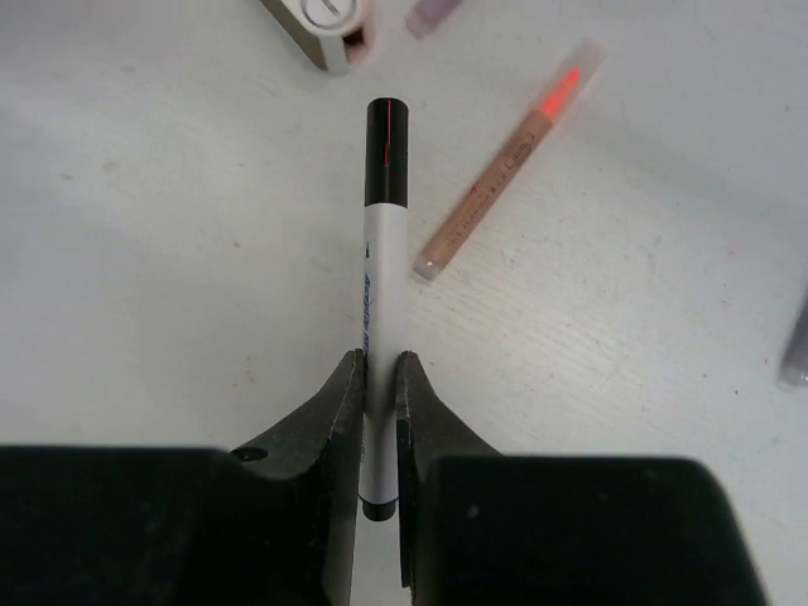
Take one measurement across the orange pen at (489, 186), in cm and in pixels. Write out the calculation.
True span ≈ 12.6 cm
Edges: (423, 275), (596, 45)
Span in pixels = √((596 − 423)² + (275 − 45)²) = 288 px
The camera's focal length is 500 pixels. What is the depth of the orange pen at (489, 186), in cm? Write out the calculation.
Distance from the camera = focal length × true span ÷ span in pixels = 500 × 12.6 ÷ 288 = 21.9 cm
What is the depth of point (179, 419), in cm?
20.2
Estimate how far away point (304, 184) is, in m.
0.21
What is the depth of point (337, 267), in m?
0.21
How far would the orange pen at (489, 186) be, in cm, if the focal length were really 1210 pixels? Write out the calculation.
Distance from the camera = focal length × true span ÷ span in pixels = 1210 × 12.6 ÷ 288 = 52.9 cm
